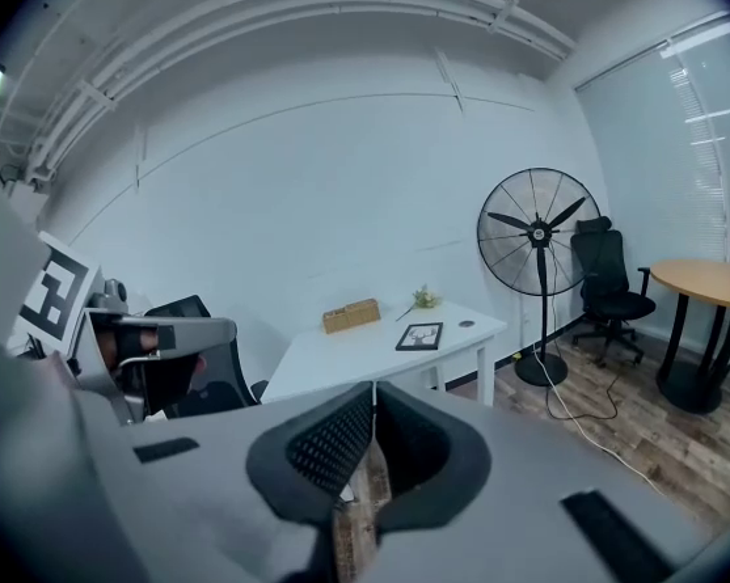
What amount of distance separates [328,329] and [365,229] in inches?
22.75

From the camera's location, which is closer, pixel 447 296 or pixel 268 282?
pixel 268 282

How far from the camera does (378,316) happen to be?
1.030 meters

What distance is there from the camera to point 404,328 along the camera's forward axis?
0.852m

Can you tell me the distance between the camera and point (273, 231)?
1044mm

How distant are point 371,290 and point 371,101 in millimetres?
1205

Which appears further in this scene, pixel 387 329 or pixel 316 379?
pixel 387 329

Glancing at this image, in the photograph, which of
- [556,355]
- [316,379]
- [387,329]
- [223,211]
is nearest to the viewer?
[316,379]

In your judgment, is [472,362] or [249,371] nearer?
[249,371]

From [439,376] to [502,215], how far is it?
1.101 meters

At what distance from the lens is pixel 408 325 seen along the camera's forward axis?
2.848ft

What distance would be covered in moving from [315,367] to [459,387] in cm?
115.9

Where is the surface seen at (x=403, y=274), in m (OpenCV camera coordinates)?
(0.223, -0.099, 1.140)

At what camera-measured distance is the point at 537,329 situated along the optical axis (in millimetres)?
1307

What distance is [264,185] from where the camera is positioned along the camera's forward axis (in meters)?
0.995

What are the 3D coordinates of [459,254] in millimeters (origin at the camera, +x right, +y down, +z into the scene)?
(592, -228, 1146)

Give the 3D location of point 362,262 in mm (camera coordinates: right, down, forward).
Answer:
(-16, -163, 1110)

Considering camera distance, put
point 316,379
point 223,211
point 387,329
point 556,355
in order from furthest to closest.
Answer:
point 556,355 > point 223,211 > point 387,329 > point 316,379

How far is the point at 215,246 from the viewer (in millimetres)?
1032

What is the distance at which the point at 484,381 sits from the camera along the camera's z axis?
665mm

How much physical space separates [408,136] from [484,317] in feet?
3.678

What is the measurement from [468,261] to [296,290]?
1070 mm

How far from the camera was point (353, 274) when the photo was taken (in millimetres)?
1117
